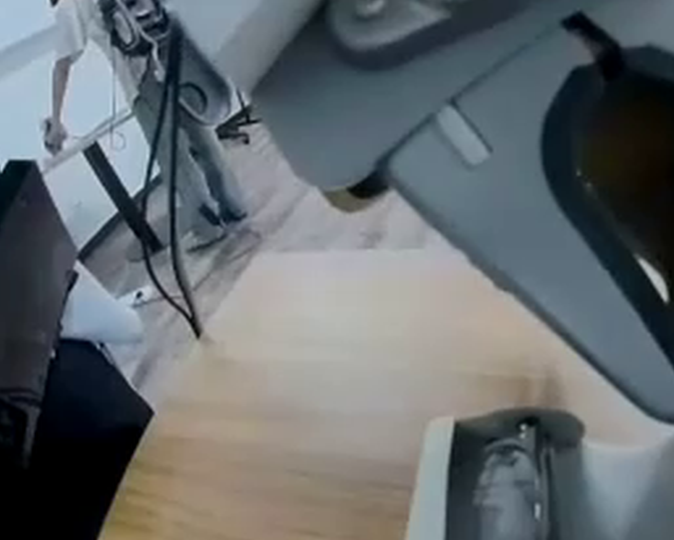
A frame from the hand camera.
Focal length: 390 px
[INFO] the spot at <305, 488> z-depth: 0.150 meters
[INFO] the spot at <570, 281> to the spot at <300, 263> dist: 0.211 meters
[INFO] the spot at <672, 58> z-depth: 0.081 meters
